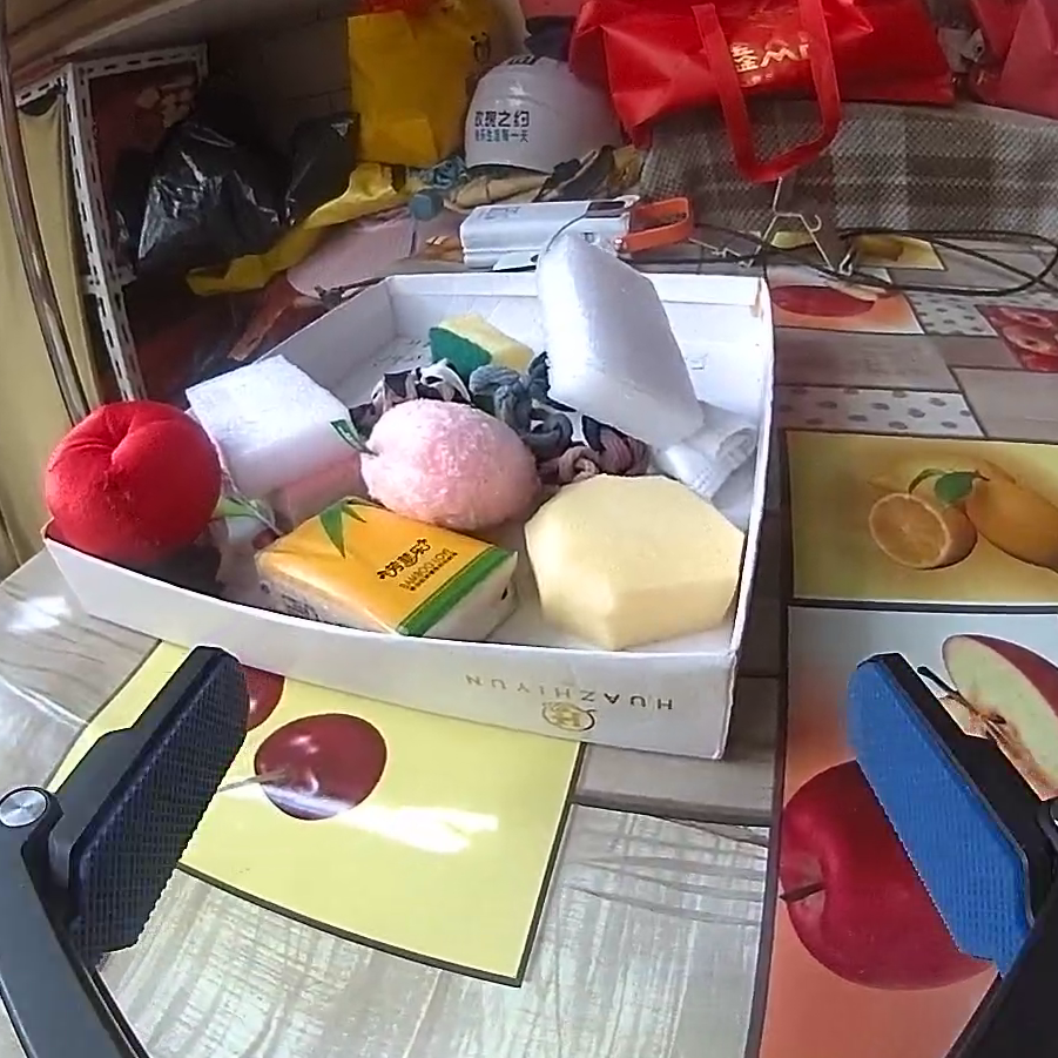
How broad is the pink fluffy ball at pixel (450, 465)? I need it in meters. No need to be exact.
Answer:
roughly 0.04 meters
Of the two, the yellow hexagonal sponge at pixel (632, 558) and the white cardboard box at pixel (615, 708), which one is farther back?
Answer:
the yellow hexagonal sponge
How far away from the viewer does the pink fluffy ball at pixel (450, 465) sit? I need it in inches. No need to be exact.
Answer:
roughly 9 inches
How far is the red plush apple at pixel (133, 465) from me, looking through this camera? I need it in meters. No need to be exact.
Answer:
roughly 0.21 meters
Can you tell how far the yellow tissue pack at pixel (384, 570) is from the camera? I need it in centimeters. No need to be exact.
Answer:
roughly 21 centimeters
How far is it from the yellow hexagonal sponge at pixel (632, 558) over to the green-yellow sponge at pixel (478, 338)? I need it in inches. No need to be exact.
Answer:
roughly 6 inches
